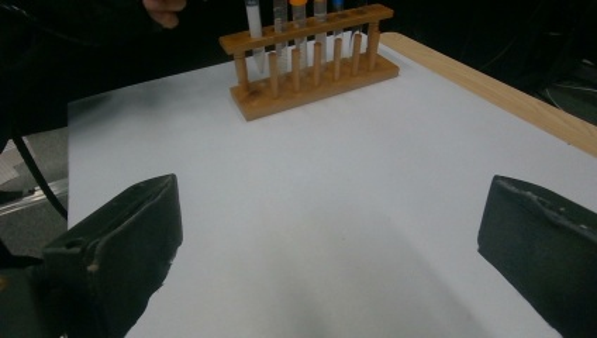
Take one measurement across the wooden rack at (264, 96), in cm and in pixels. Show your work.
Physical size ≈ 20.5 cm
Edges: (238, 77), (377, 47)
Size in pixels = sqrt((377 - 238)^2 + (77 - 47)^2) = 142 px
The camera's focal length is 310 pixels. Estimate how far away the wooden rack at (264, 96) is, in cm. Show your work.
Distance = focal length * physical size / size in pixels = 310 * 20.5 / 142 = 44.8 cm
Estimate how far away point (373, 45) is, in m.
0.44
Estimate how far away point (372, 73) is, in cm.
43.8
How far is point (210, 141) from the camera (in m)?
0.36
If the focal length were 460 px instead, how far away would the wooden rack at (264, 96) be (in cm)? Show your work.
Distance = focal length * physical size / size in pixels = 460 * 20.5 / 142 = 66.4 cm
